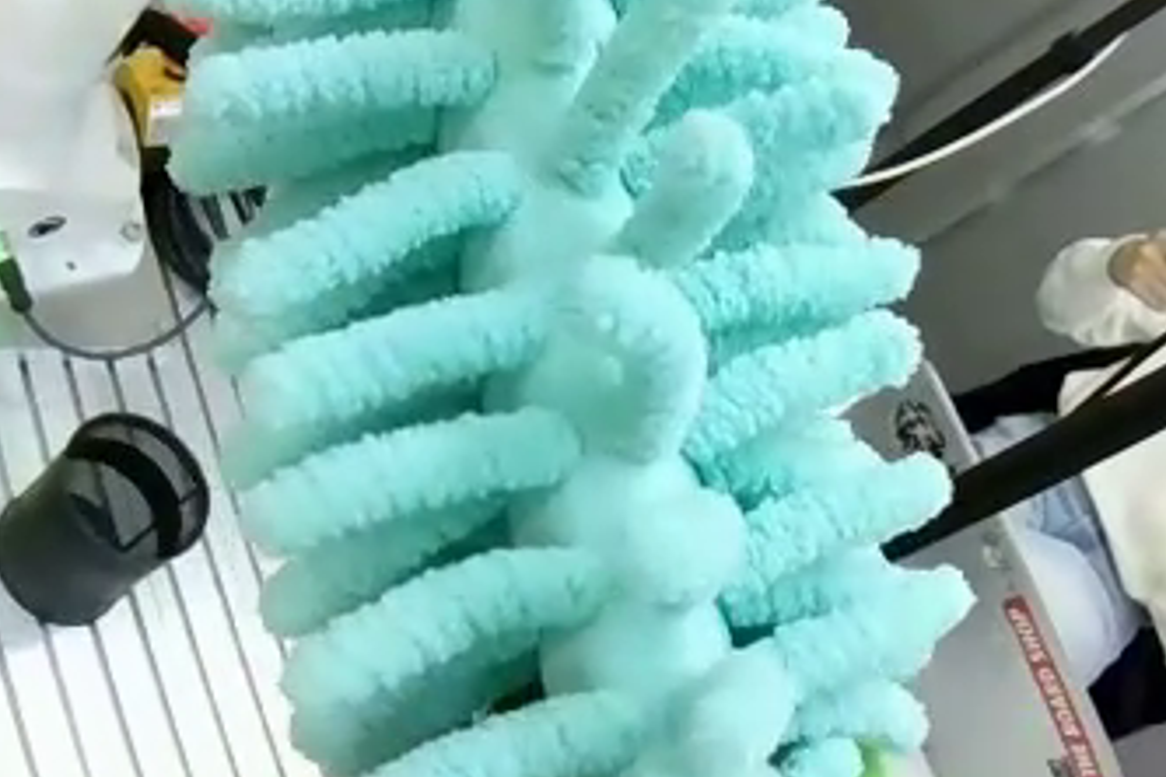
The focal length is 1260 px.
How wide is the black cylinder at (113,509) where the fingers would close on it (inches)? 2.3 inches wide.
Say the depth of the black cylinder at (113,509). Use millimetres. 492 millimetres from the camera.
